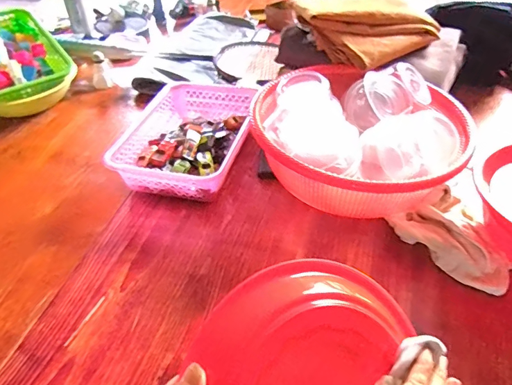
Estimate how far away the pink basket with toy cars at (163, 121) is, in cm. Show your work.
Endpoints: (103, 154), (238, 154)
True size ≈ 25.9 cm
Apparent size = 238 - 103 = 135 px
Focal length ≈ 420 px
Distance from the camera = focal length · true size / apparent size = 420 · 25.9 / 135 = 80.6 cm
